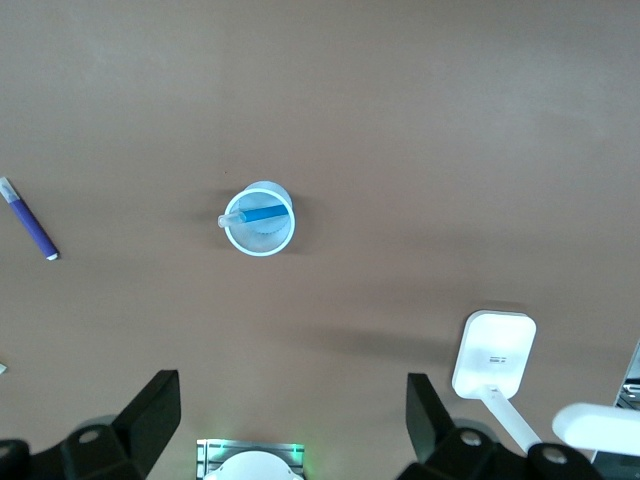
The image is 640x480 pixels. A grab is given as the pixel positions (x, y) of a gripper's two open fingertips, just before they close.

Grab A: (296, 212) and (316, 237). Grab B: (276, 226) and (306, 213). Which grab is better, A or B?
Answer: B

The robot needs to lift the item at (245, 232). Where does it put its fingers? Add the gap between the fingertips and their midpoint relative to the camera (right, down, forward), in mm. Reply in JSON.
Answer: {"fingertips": [[272, 226], [290, 252]], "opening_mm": 45, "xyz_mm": [-56, -2, 536]}

